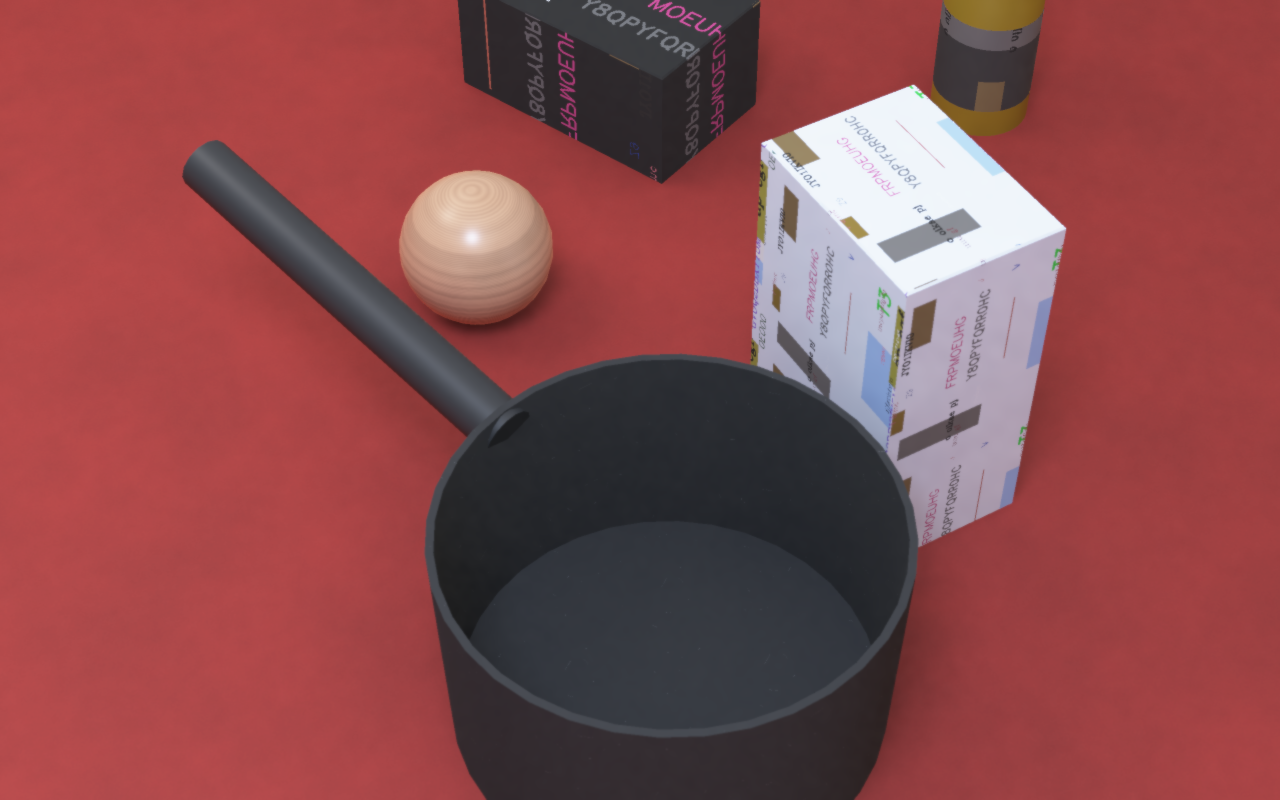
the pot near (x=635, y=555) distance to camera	826 millimetres
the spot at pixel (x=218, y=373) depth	900 millimetres
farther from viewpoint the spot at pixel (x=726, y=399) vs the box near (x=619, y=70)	The box near (x=619, y=70)
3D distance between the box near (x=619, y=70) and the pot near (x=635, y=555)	248 millimetres
